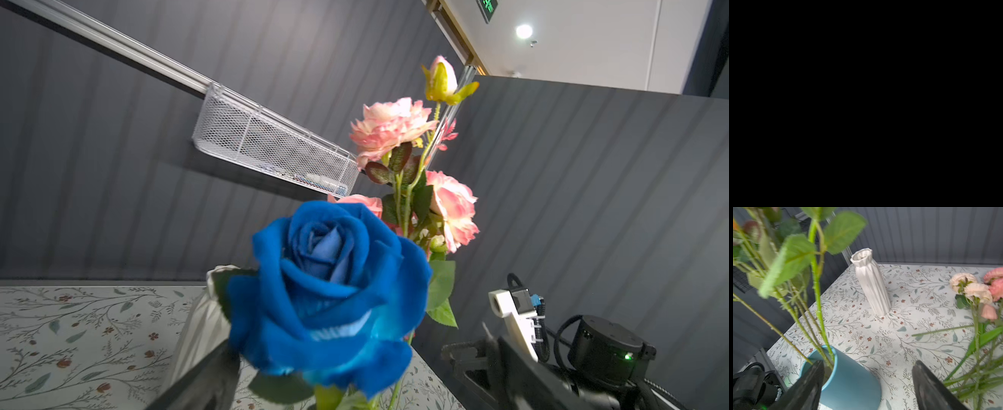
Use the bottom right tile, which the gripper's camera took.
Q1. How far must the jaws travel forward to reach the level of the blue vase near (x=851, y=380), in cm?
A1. 7.1cm from the fingertips.

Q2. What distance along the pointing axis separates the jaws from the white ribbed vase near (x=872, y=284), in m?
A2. 0.316m from the fingertips.

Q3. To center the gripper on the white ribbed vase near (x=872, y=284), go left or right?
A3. Should be right.

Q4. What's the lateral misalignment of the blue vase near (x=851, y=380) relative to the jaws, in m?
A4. It comes to 0.028m to the left.

